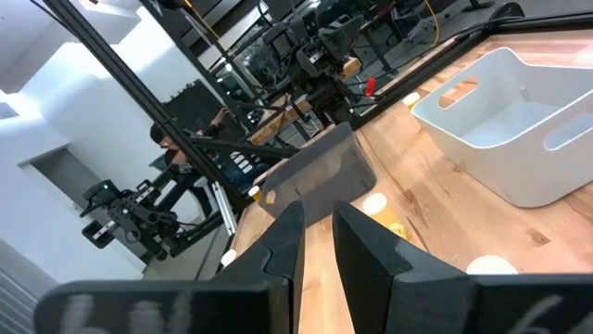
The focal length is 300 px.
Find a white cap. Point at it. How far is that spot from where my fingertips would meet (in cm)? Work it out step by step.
Where the fingertips would meet: pixel (324, 216), depth: about 10.9 cm
White cap: pixel (375, 203), depth: about 32.2 cm
Ahead = object depth - fingertip depth = 32.2 - 10.9 = 21.3 cm
Right of the fingertips: about 7.5 cm
Down from the fingertips: about 2.2 cm
Distance = sqrt(ahead^2 + right^2 + down^2) = sqrt(21.3^2 + 7.5^2 + 2.2^2) = 22.7 cm
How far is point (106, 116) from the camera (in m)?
3.761
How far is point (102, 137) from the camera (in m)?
3.836
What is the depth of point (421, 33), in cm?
422.3
